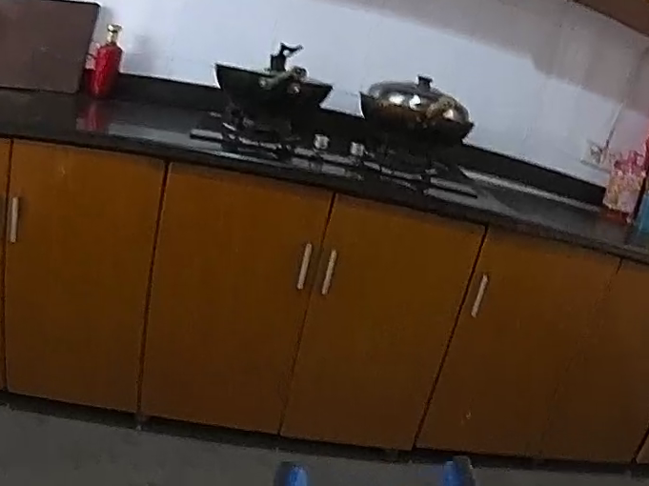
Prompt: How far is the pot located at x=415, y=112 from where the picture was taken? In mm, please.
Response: about 1421 mm

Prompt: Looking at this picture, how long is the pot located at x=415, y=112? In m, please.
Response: about 0.281 m

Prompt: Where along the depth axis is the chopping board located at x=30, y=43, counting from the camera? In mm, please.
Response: about 1394 mm

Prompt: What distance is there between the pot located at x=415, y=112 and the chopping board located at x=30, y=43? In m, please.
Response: about 1.181 m

